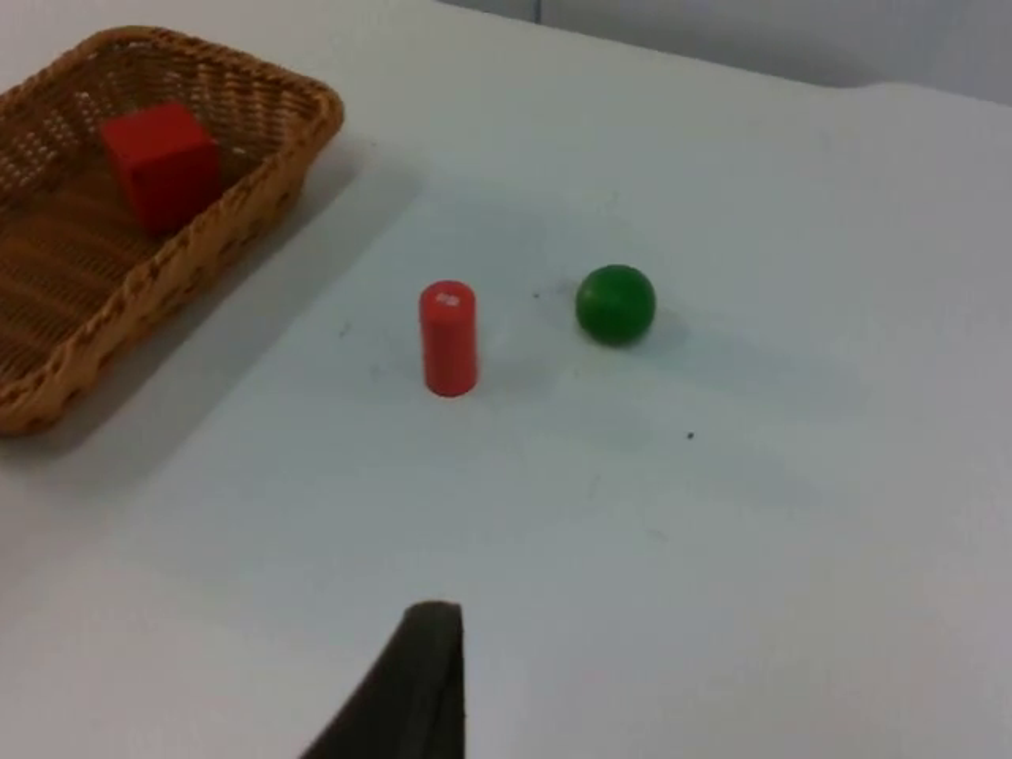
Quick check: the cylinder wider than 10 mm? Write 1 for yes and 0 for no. 1
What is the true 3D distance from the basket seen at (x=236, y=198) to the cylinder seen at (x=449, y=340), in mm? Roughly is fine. about 153 mm
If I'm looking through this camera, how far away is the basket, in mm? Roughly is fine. about 529 mm
